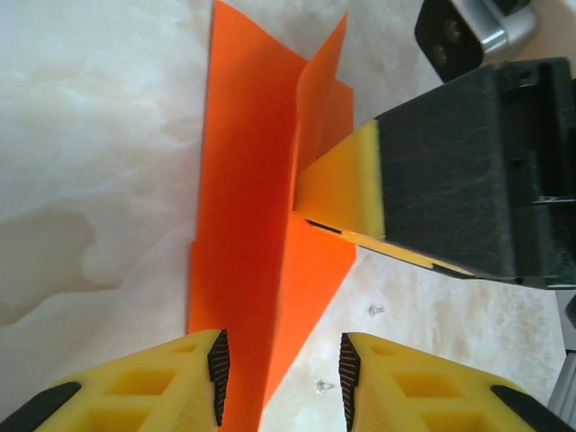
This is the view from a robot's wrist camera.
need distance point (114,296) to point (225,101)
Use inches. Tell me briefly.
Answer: The distance separating point (114,296) and point (225,101) is roughly 3.3 inches.
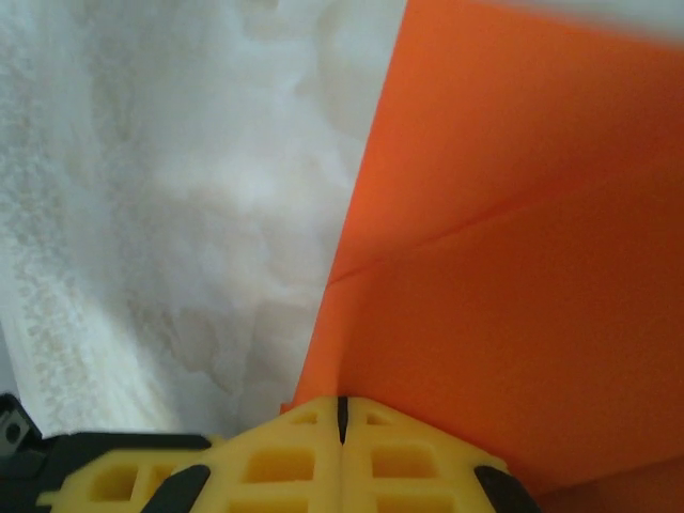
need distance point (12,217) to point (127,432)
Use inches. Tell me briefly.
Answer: The distance separating point (12,217) and point (127,432) is roughly 11.6 inches.
